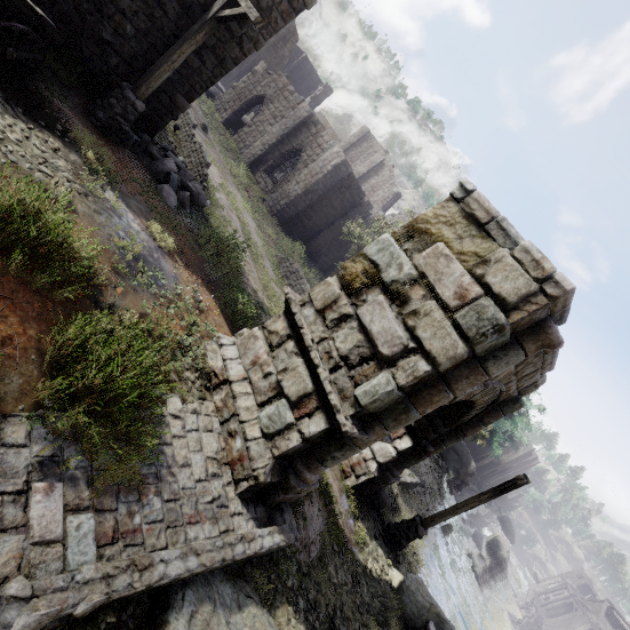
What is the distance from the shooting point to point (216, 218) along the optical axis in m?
12.7

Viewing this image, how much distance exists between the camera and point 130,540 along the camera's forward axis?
4.31m

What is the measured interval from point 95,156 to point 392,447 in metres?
10.6

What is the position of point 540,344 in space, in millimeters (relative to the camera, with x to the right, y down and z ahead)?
(3497, 456, 5766)

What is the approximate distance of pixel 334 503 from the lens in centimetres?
958

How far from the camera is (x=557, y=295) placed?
16.9 feet

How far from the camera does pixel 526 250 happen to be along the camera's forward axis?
17.9 ft

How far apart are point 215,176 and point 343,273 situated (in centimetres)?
1219

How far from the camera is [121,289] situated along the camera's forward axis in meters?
6.21

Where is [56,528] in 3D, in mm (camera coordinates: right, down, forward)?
(-2611, 2156, 3682)

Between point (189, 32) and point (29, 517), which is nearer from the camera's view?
point (29, 517)

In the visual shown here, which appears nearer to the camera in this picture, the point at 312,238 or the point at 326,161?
the point at 326,161

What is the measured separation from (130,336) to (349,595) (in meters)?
7.47

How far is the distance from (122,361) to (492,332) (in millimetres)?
5314

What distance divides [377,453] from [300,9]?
13.0 metres

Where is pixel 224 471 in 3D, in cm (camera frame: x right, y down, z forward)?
(-155, 268, 630)

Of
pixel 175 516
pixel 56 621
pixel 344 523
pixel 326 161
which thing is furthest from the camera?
pixel 326 161

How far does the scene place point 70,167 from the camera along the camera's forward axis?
22.3 feet

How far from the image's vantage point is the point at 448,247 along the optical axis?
6.12 meters

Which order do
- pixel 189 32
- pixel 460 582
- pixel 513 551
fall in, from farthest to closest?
pixel 513 551 → pixel 460 582 → pixel 189 32

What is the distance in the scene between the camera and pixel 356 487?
11.4m

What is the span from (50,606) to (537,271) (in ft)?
22.1

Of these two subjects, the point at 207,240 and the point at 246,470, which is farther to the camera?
the point at 207,240
